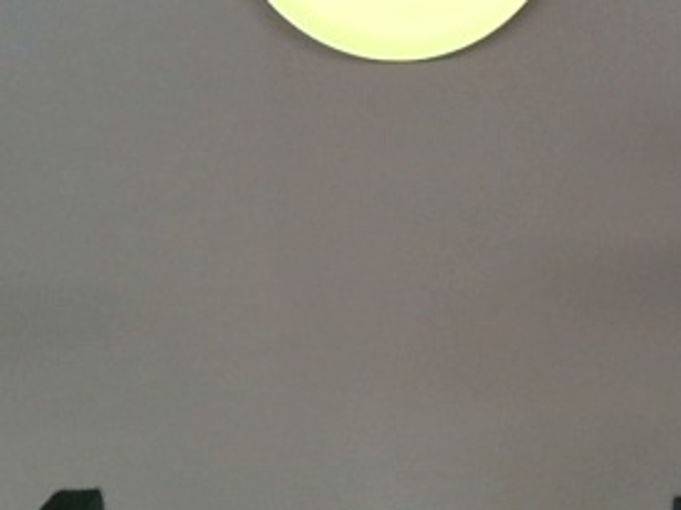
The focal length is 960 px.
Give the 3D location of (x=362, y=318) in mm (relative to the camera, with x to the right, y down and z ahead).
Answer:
(15, 38, 605)

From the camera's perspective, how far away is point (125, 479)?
0.66 m

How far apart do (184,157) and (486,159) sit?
17.9 centimetres

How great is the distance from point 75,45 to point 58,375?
211mm

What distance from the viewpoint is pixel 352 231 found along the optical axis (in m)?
0.59

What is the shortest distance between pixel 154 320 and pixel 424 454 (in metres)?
0.19

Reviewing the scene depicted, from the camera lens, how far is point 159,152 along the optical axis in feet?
1.90

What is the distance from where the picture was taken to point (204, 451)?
64.9 cm

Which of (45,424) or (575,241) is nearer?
(575,241)

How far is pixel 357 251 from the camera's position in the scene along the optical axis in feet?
1.94

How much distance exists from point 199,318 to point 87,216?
9.1 centimetres

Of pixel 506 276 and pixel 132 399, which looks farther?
pixel 132 399

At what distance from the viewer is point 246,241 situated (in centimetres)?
59.5

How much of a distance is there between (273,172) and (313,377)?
5.38 inches

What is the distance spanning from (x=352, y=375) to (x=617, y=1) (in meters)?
0.28

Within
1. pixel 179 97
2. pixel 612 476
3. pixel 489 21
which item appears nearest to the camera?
pixel 489 21

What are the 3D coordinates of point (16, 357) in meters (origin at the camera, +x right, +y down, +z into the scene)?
(-0.201, 0.063, 0.636)

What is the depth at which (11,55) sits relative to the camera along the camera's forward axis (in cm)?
56.7

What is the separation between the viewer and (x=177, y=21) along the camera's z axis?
55.1cm

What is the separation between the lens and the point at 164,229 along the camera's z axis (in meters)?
0.60

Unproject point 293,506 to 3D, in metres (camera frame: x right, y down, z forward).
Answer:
(-0.029, 0.165, 0.658)

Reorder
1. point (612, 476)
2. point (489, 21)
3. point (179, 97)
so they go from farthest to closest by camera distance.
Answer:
point (612, 476) → point (179, 97) → point (489, 21)
